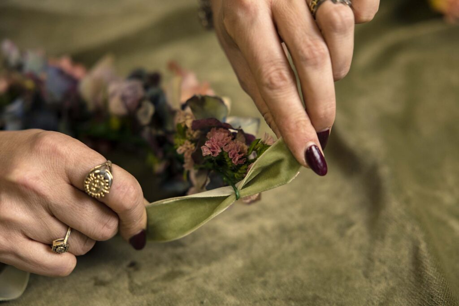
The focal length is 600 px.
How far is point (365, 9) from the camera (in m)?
0.333
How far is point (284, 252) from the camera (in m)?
0.404
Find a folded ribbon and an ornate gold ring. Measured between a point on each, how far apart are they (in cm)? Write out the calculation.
Folded ribbon: at (219, 199), depth ≈ 35.2 cm
Ornate gold ring: at (99, 180), depth ≈ 32.6 cm
Offset across the image ≈ 6.6 cm
Depth offset = 35.2 − 32.6 = 2.6 cm
Straight-line distance = √(offset across the image² + depth offset²) = √(6.6² + 2.6²) = 7.1 cm
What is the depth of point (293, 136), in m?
0.323
